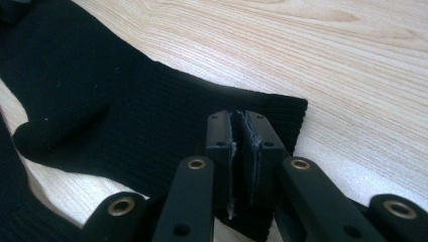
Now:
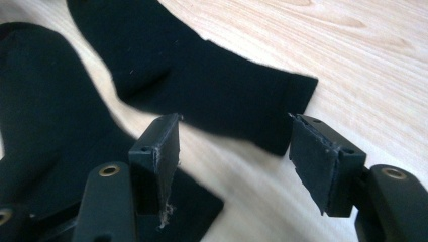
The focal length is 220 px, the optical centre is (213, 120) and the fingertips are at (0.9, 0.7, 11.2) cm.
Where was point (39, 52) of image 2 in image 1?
out of view
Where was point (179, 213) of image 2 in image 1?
out of view
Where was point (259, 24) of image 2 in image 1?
[223, 32]
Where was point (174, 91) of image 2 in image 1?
[112, 137]
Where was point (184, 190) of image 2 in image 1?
out of view
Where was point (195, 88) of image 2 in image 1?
[140, 130]
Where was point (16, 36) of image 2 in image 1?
out of view
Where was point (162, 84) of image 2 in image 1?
[97, 128]
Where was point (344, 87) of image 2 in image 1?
[344, 103]
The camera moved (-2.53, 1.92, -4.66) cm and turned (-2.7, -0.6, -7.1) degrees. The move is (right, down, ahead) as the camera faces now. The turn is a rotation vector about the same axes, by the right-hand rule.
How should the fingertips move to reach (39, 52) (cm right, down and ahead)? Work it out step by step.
Same point in image 1: out of view, so can't triangulate
Estimated depth ≈ 20.0 cm
Right of the camera ≈ -16.0 cm
Down from the camera ≈ -6.2 cm
From the fingertips = (right, down, depth) - fingertips = (-16.0, -6.2, 20.0) - (0.9, 0.7, 11.2) = (-16.9, -6.9, 8.8) cm
Between the fingers? no
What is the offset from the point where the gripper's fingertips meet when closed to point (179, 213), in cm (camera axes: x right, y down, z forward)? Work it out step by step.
Same point in image 1: out of view, so can't triangulate
Estimated depth ≈ 11.7 cm
Right of the camera = (x - centre x) · depth / focal length = (179 - 213) · 11.7 / 220 = -1.8 cm
Down from the camera = (y - centre y) · depth / focal length = (213 - 120) · 11.7 / 220 = 4.9 cm
From the fingertips = (right, down, depth) - fingertips = (-1.8, 4.9, 11.7) - (0.9, 0.7, 11.2) = (-2.7, 4.2, 0.5) cm
Between the fingers? no
